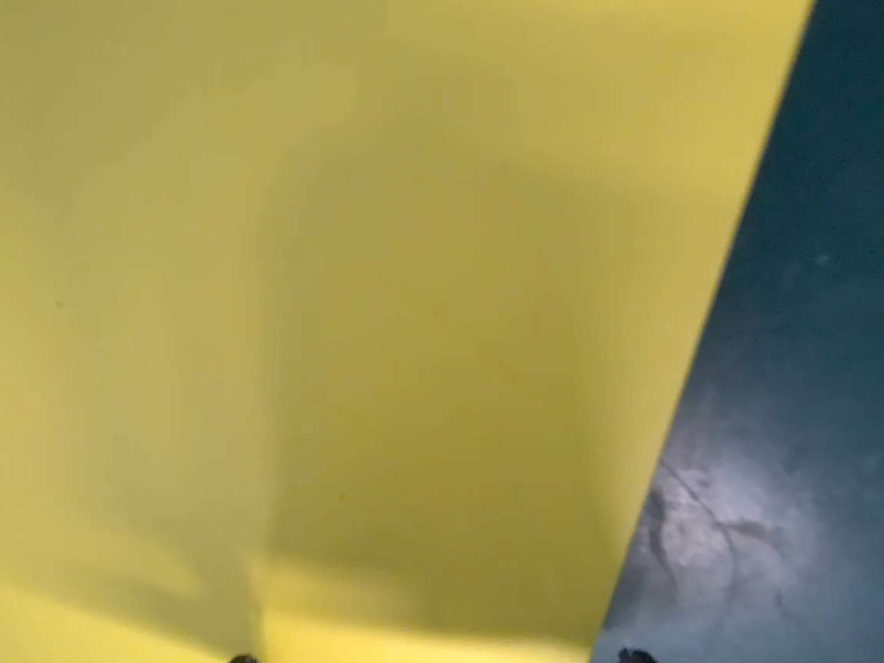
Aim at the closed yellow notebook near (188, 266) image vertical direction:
up
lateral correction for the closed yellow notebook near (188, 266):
left
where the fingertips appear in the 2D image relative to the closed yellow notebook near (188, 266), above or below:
below
